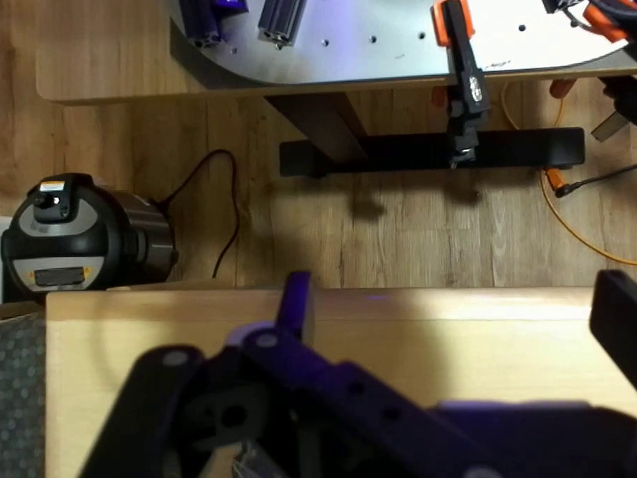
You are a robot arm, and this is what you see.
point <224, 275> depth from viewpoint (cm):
132.1
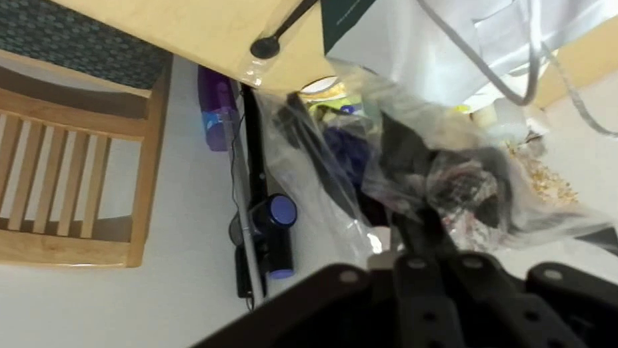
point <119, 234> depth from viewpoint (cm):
116.1
